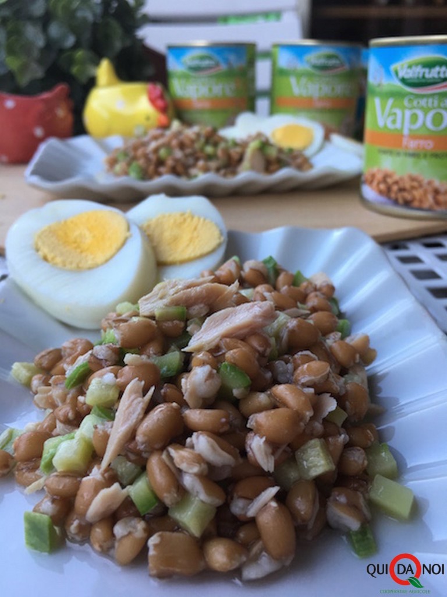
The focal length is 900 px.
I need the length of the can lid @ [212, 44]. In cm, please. About 7.1 centimetres.
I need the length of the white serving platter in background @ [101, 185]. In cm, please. About 24.2 centimetres.
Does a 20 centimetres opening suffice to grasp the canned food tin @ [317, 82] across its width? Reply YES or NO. YES.
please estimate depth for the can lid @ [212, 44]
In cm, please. About 73.0 centimetres.
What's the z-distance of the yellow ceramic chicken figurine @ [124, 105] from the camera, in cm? About 78.3 centimetres.
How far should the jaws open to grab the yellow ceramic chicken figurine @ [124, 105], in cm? About 6.6 centimetres.
